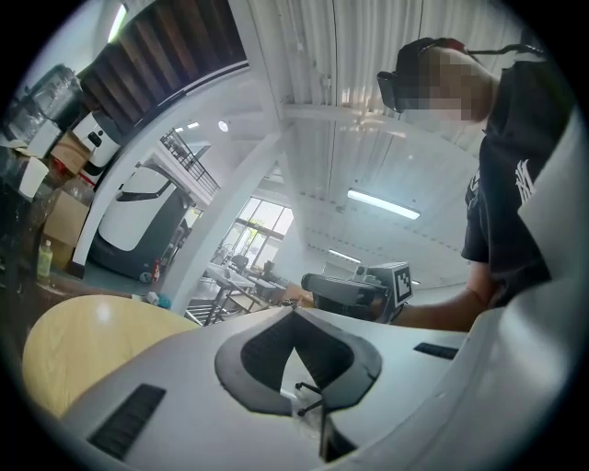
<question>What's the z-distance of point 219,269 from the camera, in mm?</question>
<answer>~1461 mm</answer>
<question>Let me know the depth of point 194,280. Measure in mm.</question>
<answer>~1135 mm</answer>
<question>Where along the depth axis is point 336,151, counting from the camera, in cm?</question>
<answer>~181 cm</answer>
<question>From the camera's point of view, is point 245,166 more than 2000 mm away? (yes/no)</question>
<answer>No</answer>
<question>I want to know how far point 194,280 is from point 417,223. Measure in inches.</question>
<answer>~142 in</answer>
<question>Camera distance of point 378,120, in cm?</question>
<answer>~104 cm</answer>
